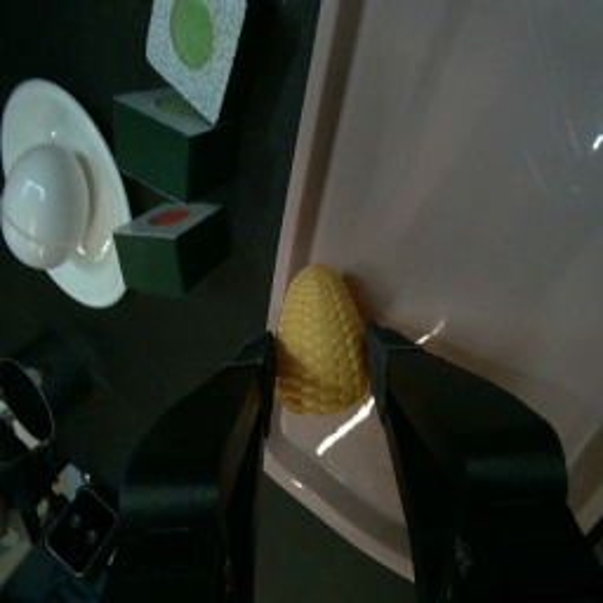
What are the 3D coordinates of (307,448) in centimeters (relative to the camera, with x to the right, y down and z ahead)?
(0.2, 6.3, 21.0)

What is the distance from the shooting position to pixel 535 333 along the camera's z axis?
0.141m

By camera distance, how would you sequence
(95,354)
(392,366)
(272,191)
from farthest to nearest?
(95,354), (272,191), (392,366)

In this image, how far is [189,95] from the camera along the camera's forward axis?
147mm

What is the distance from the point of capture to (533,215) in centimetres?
13.0

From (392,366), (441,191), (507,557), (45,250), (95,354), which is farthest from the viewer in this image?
(95,354)

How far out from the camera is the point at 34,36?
20.7cm

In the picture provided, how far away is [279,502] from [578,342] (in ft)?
0.587

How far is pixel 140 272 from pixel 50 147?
0.097 m

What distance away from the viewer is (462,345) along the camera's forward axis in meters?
0.155

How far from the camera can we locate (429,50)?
0.423ft

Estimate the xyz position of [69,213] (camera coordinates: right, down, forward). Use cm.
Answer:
(-13.4, -3.7, 21.0)

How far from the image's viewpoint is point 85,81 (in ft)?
0.658

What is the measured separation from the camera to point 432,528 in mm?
101

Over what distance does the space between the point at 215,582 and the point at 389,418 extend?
0.072 meters

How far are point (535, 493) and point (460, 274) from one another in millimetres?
86

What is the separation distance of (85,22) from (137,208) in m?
0.074

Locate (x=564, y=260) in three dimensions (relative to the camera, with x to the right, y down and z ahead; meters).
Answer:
(0.092, -0.011, 0.130)

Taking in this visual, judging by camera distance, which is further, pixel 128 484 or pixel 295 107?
pixel 295 107

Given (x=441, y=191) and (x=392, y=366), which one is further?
(x=441, y=191)

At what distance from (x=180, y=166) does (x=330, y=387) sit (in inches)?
3.39

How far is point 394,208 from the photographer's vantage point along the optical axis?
0.493 feet

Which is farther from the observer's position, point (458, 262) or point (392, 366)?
point (458, 262)
